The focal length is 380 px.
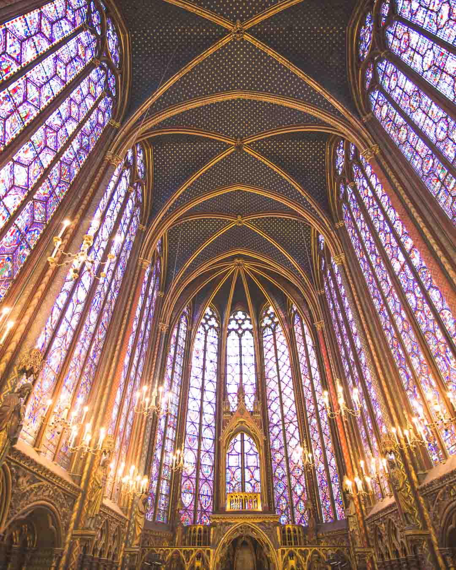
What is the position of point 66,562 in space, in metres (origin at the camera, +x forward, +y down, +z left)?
(10.23, 7.56, 4.39)

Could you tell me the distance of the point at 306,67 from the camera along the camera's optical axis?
15641 mm

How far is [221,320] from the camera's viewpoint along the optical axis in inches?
1105

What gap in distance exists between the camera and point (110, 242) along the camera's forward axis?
47.8 feet

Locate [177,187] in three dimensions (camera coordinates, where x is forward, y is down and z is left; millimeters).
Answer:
(19922, -5189, 2701)

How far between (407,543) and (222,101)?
17872 millimetres

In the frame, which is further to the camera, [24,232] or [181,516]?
[181,516]

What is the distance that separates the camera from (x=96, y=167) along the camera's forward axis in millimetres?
12875

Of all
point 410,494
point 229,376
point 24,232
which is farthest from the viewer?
point 229,376

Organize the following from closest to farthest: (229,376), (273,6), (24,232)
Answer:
(24,232)
(273,6)
(229,376)

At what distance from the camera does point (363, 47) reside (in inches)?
574

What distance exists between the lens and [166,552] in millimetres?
16219

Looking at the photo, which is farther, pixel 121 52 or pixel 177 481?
pixel 177 481

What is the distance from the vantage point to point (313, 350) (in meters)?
23.3

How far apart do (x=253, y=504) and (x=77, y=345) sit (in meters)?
12.9

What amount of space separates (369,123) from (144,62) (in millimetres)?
9426

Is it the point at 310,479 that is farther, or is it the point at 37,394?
the point at 310,479

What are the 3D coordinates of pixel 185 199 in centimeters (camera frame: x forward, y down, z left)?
(2062, -468, 233)

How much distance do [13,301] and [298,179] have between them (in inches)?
605

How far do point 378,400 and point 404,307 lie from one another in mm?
3588

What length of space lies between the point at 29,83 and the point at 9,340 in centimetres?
645

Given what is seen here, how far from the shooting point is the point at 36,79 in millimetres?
9820

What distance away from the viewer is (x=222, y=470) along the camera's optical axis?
67.2ft
